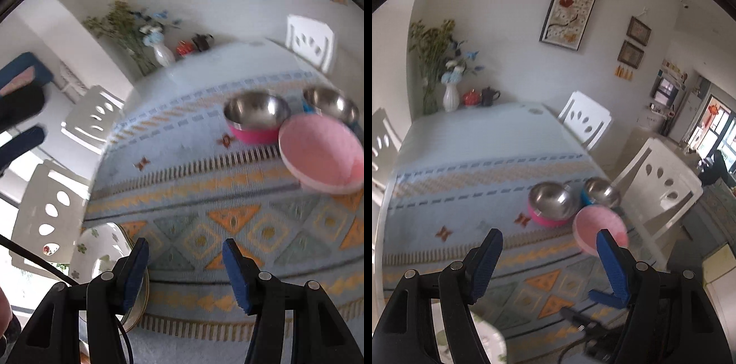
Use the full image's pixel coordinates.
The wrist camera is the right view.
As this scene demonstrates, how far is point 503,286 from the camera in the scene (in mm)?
286

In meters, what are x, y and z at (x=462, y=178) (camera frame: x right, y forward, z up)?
(-0.267, 0.456, 0.013)

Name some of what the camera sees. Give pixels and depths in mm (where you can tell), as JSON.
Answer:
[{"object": "white vase", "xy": [450, 97], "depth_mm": 684}, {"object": "pink bowl", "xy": [592, 224], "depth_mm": 436}, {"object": "plates", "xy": [491, 342]}]

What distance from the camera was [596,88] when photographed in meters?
1.146

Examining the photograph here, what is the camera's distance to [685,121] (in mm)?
3719

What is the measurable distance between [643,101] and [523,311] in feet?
5.981

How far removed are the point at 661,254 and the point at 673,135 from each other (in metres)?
5.199

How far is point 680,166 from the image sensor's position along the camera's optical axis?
0.601 metres

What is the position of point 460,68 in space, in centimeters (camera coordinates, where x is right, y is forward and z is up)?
(-44.9, 60.9, 55.9)

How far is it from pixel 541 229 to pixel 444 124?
0.645 m

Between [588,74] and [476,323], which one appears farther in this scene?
[588,74]

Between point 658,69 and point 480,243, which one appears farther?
point 658,69

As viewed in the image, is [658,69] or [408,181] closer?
[408,181]

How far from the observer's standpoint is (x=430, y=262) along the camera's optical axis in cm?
26.6

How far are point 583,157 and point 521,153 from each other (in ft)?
0.833

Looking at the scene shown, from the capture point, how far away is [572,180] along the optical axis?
56.7 cm

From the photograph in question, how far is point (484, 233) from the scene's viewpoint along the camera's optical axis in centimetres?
35.8

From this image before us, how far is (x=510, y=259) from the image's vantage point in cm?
33.3
